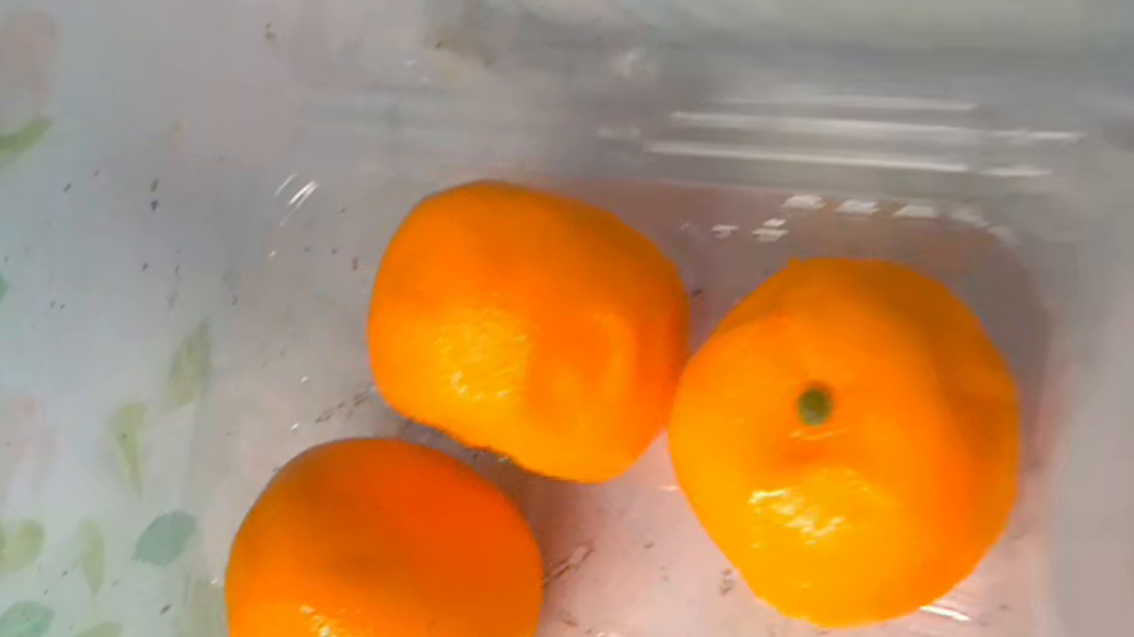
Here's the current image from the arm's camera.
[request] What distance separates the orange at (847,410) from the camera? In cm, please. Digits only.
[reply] 20.5
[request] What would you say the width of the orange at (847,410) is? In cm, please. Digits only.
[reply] 7.0
